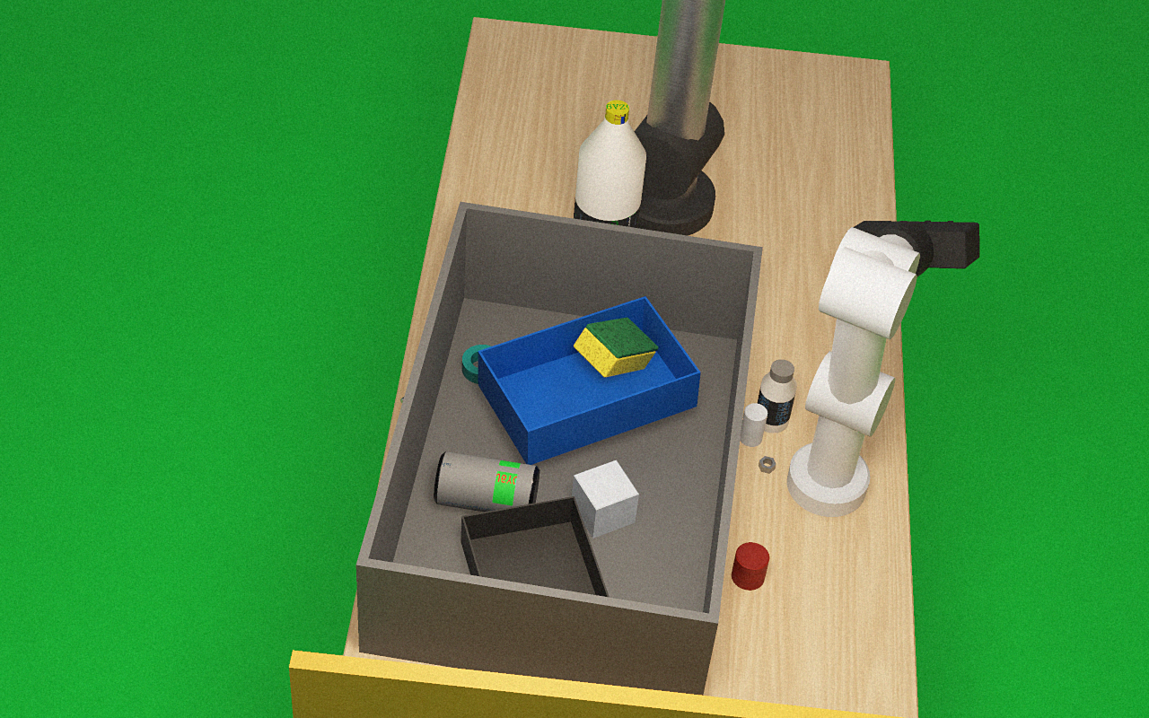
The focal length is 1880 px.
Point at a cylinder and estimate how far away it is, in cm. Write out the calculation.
Pixel: (749, 565)
Edge pixels: (744, 589), (755, 543)
Apparent size = sqrt((755 - 744)**2 + (589 - 543)**2) = 47 px
Physical size ~ 5.8 cm
Depth = focal length * physical size / apparent size = 1880 * 5.8 / 47 = 232.0 cm
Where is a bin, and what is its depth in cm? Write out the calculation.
Pixel: (574, 394)
Edge pixels: (495, 411), (680, 346)
Apparent size = sqrt((680 - 495)**2 + (411 - 346)**2) = 196 px
Physical size ~ 25.5 cm
Depth = focal length * physical size / apparent size = 1880 * 25.5 / 196 = 244.6 cm
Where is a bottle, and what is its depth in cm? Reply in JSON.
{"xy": [778, 395], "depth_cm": 239.8}
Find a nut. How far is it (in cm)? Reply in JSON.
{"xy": [767, 461], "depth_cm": 241.2}
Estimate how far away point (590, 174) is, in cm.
243.4
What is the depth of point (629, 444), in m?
2.42
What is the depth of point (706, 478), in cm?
238.7
